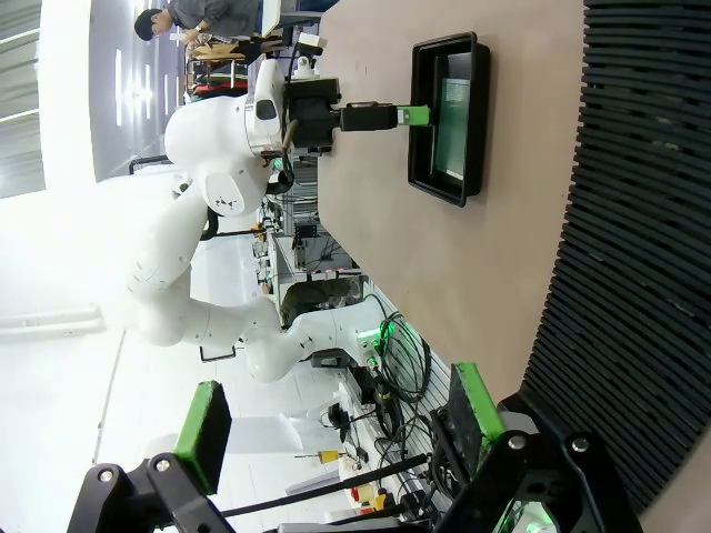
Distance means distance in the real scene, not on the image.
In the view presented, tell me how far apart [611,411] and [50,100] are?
4353 mm

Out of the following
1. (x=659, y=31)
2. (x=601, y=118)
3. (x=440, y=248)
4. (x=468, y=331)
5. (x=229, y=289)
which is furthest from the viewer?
(x=229, y=289)

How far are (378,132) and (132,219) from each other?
368.3 cm

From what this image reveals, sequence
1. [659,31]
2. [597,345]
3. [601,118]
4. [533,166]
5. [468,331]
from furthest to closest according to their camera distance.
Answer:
[468,331], [533,166], [597,345], [601,118], [659,31]

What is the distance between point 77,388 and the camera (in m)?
2.94

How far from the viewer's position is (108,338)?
3.64 m

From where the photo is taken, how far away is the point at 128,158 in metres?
4.20

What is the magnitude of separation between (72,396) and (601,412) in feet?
12.69

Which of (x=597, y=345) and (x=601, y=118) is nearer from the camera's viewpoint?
(x=601, y=118)

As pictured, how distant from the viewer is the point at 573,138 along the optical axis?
0.29 m

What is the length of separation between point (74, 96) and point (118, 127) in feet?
3.19

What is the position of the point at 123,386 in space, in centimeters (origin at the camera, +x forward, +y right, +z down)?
(309.6, -207.6, 99.0)

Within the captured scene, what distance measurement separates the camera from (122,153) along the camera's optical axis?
4.02 meters

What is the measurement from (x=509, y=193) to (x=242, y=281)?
2.45m

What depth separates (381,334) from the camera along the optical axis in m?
1.06

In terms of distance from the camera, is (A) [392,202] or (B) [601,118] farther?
(A) [392,202]

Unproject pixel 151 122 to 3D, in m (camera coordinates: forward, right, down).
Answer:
(5.069, -2.986, -2.243)

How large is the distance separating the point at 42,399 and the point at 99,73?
3.23 m

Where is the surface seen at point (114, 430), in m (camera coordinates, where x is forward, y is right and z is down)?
(2.659, -1.931, 1.234)

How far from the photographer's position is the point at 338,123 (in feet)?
1.57

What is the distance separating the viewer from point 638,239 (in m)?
0.23

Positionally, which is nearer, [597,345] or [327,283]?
[597,345]

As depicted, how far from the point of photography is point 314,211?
2.88 m
